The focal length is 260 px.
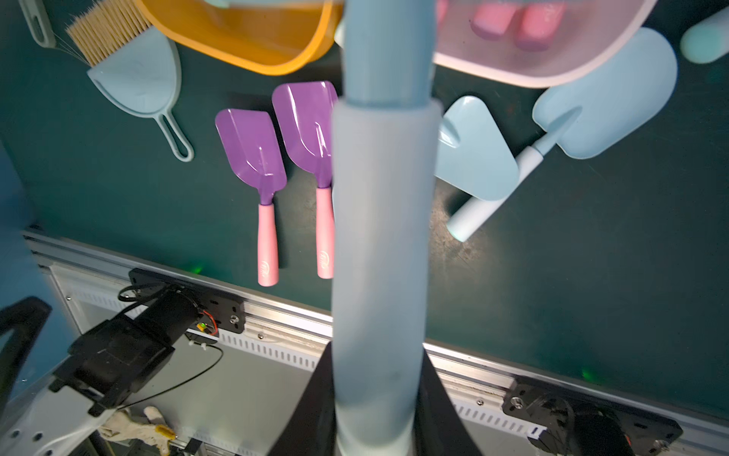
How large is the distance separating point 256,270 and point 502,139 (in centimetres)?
33.6

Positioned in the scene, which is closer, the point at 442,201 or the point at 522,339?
the point at 442,201

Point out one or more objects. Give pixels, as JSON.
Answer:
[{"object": "blue shovel", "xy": [378, 217]}]

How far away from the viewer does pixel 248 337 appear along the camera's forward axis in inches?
16.73

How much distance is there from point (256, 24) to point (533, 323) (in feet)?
1.382

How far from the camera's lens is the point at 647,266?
0.845ft

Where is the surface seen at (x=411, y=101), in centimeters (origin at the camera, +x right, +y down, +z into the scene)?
(1.0, -2.2, 5.4)

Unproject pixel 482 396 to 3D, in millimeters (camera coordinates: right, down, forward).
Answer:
(171, 246, 372)

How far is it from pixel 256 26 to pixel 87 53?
0.686ft

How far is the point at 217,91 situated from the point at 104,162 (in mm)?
207

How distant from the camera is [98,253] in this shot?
0.409 metres

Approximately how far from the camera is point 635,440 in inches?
13.73

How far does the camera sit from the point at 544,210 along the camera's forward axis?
0.837 feet

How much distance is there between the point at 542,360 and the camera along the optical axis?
1.079 feet

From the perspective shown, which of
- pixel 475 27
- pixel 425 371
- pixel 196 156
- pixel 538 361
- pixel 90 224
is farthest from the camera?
pixel 90 224

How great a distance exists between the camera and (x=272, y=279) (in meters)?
0.327

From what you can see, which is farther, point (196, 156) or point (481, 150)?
point (196, 156)

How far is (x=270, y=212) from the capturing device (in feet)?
1.003
